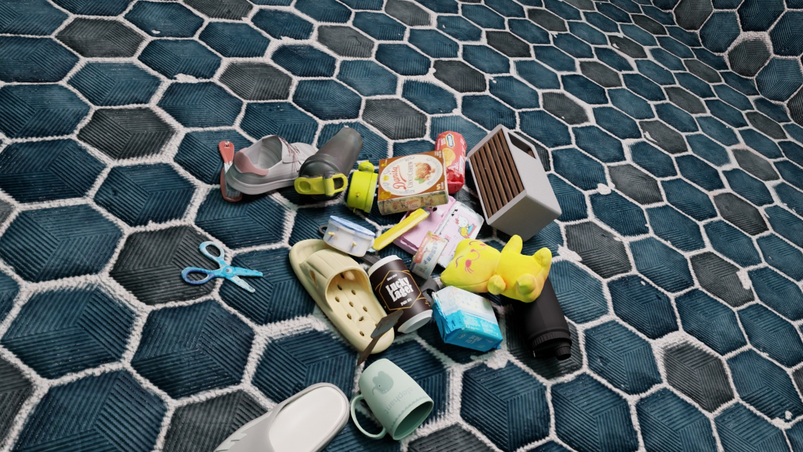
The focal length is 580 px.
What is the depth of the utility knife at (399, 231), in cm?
114.0
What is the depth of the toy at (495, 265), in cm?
108.8
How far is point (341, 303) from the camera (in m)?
0.973
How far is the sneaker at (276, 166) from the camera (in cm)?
114.6
